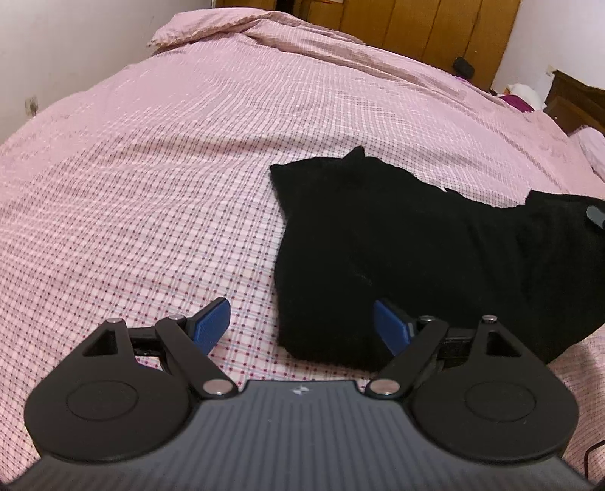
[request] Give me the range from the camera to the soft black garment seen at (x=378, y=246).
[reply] roughly 23.8 cm
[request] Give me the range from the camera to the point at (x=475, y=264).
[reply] roughly 25.3 cm
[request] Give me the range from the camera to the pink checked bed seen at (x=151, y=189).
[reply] roughly 24.7 cm
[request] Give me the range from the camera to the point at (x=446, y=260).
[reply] roughly 24.6 cm
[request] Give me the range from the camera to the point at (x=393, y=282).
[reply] roughly 21.7 cm
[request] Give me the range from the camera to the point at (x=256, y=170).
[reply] roughly 28.7 cm
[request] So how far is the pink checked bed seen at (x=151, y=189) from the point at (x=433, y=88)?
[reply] roughly 89.9 cm
